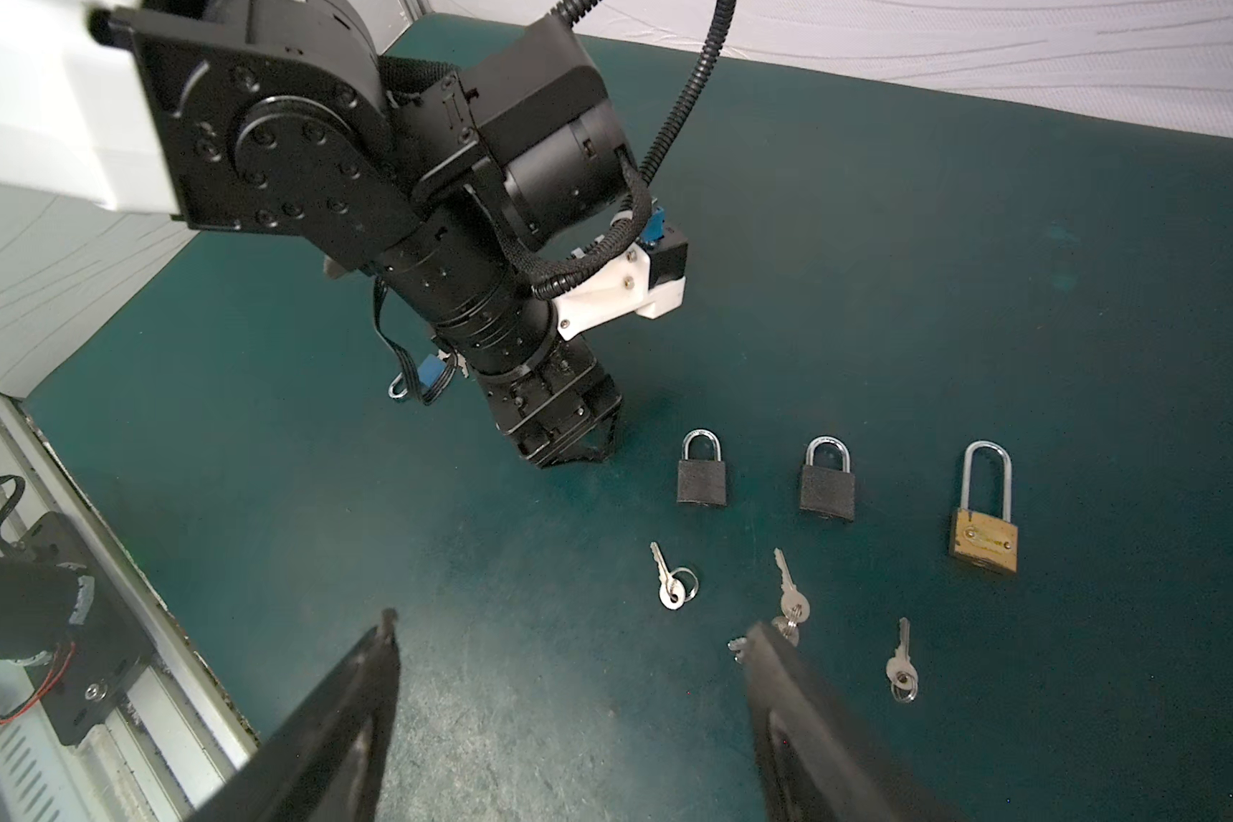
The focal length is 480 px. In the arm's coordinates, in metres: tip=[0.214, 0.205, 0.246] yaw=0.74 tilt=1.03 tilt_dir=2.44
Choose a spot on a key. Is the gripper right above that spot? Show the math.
Key: pixel (792, 602)
Going straight down, the gripper lands at: (651, 680)
Error right in the picture ≈ 0.087 m
Error up in the picture ≈ 0.037 m
Picture right, in the arm's axes = (cos(yaw), sin(yaw)) = (cos(0.74), sin(0.74)) = (0.738, 0.674)
Picture up, in the arm's axes = (-sin(yaw), cos(yaw)) = (-0.674, 0.738)
Move = error right × picture right + error up × picture up = 0.087 × (0.738, 0.674) + 0.037 × (-0.674, 0.738) = (0.039, 0.086) m
New position = tip + move = (0.214, 0.205) + (0.039, 0.086) = (0.253, 0.291) m
Distance to move = √(0.039² + 0.086²) = 0.094 m
Lined up (within 0.02 m)? 0.094 ≥ 0.02, so no
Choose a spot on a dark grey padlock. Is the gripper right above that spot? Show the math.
Dark grey padlock: pixel (826, 486)
Going straight down, the gripper lands at: (651, 680)
Error right in the picture ≈ 0.119 m
Error up in the picture ≈ 0.098 m
Picture right, in the arm's axes = (cos(yaw), sin(yaw)) = (cos(0.74), sin(0.74)) = (0.738, 0.674)
Picture up, in the arm's axes = (-sin(yaw), cos(yaw)) = (-0.674, 0.738)
Move = error right × picture right + error up × picture up = 0.119 × (0.738, 0.674) + 0.098 × (-0.674, 0.738) = (0.022, 0.153) m
New position = tip + move = (0.214, 0.205) + (0.022, 0.153) = (0.236, 0.358) m
Distance to move = √(0.022² + 0.153²) = 0.155 m
Lined up (within 0.02 m)? 0.155 ≥ 0.02, so no
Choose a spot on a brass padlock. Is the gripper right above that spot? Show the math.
Brass padlock: pixel (983, 542)
Going straight down, the gripper lands at: (651, 680)
Error right in the picture ≈ 0.194 m
Error up in the picture ≈ 0.060 m
Picture right, in the arm's axes = (cos(yaw), sin(yaw)) = (cos(0.74), sin(0.74)) = (0.738, 0.674)
Picture up, in the arm's axes = (-sin(yaw), cos(yaw)) = (-0.674, 0.738)
Move = error right × picture right + error up × picture up = 0.194 × (0.738, 0.674) + 0.060 × (-0.674, 0.738) = (0.103, 0.175) m
New position = tip + move = (0.214, 0.205) + (0.103, 0.175) = (0.317, 0.380) m
Distance to move = √(0.103² + 0.175²) = 0.203 m
Lined up (within 0.02 m)? 0.203 ≥ 0.02, so no
